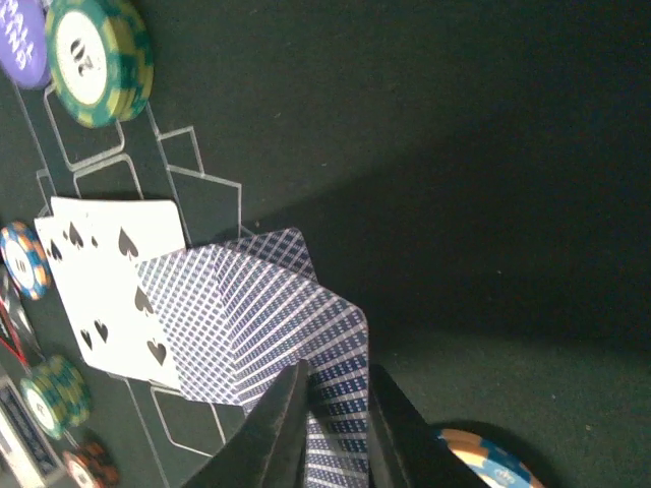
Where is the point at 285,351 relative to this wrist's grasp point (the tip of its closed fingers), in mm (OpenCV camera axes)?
(-13, -4, 14)

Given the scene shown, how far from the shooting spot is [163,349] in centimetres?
17.1

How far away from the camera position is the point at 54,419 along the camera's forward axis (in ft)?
0.743

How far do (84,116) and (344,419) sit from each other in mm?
129

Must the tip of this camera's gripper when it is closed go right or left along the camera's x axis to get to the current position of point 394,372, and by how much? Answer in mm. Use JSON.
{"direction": "right", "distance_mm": 18}

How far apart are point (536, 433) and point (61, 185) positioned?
0.206 metres

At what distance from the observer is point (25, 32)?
152 millimetres

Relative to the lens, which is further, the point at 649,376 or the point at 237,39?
the point at 237,39

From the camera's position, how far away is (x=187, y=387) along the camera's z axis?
167mm

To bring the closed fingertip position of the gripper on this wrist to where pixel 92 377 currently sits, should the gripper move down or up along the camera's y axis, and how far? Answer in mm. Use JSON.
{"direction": "down", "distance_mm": 44}

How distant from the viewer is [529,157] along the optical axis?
0.080m

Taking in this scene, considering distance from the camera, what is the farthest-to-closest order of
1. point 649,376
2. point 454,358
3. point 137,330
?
point 137,330
point 454,358
point 649,376

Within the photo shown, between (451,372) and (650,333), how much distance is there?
0.143ft

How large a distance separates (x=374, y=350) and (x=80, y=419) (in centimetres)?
21.9

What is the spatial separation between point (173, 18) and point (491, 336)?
0.125 m

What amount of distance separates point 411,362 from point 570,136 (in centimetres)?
6.7

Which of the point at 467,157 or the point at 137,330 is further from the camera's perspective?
the point at 137,330

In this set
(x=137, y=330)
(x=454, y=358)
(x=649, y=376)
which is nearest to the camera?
(x=649, y=376)

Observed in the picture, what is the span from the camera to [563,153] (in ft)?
0.250

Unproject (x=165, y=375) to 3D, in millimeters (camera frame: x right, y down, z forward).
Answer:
(-70, 59, 178)

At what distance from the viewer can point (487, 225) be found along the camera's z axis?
0.088 m

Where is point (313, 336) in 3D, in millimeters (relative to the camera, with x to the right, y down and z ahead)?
(-2, 22, 98)

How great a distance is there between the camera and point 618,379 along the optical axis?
8.3 centimetres

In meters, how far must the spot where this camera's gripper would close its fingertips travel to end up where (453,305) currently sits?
0.035

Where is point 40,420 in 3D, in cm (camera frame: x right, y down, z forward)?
(-17.2, 10.7, 24.1)

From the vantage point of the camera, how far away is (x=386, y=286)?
4.19 inches
